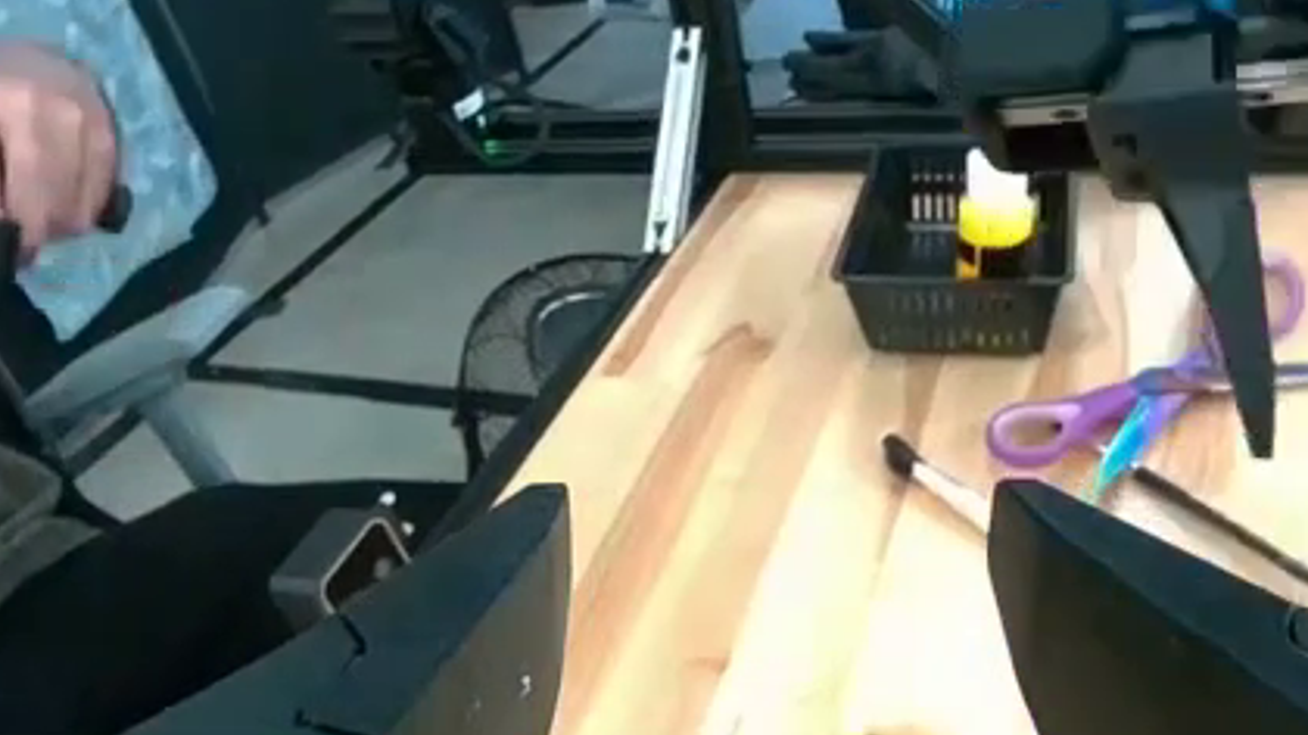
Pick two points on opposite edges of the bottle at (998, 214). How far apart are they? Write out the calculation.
Real size ≈ 3.5 cm
Endpoints: (957, 214), (1035, 214)
Apparent size = 1035 − 957 = 78 px
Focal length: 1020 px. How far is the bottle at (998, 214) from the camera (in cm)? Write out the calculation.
Distance = focal length × real size ÷ apparent size = 1020 × 3.5 ÷ 78 = 45.8 cm
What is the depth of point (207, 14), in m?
2.58
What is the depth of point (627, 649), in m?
0.39
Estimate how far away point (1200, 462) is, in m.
0.42
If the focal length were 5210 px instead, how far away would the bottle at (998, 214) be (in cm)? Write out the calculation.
Distance = focal length × real size ÷ apparent size = 5210 × 3.5 ÷ 78 = 233.8 cm
